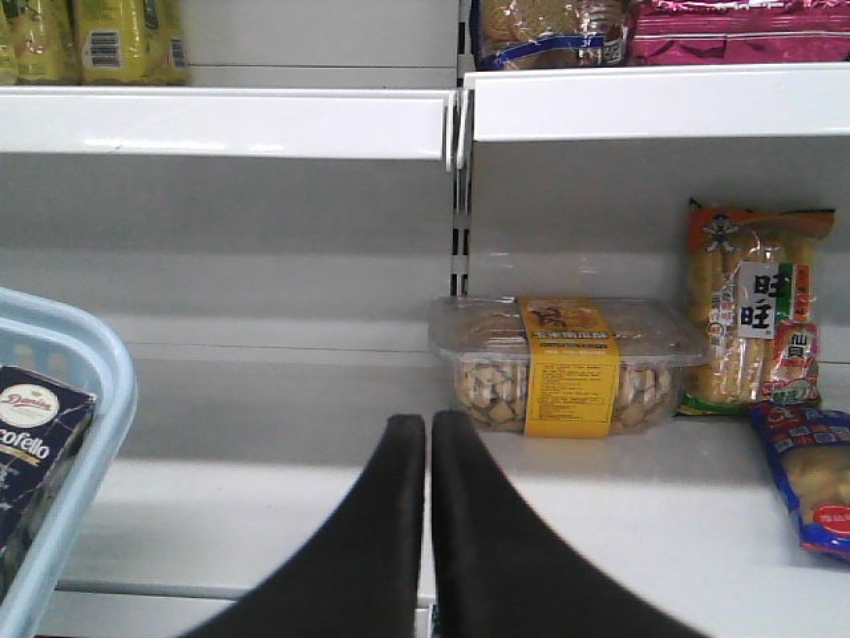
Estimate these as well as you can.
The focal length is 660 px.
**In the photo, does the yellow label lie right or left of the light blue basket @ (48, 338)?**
right

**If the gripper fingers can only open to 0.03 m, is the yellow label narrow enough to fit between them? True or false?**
false

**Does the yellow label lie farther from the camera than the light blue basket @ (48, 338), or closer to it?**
farther

